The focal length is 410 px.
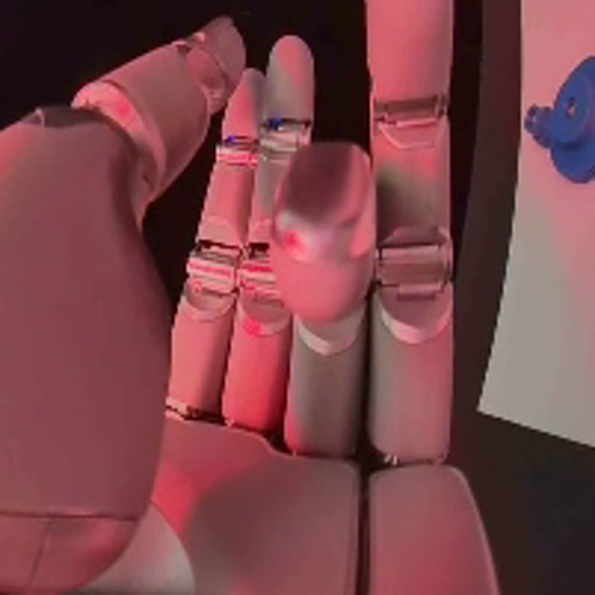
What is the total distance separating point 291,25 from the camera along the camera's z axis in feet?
2.09

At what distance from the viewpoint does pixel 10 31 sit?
59.0 cm

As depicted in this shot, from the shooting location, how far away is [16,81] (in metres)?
0.59

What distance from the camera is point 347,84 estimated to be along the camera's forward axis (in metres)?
0.63

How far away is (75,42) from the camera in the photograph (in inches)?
23.74

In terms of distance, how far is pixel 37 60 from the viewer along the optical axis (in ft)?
1.95

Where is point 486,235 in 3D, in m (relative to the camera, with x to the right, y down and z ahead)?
(0.168, -0.035, 0.349)

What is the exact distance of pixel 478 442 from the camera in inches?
11.45

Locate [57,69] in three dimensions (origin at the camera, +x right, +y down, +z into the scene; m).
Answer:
(-0.432, -0.337, 0.597)

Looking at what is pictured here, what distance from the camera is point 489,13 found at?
361 mm

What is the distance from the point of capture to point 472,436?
299 mm
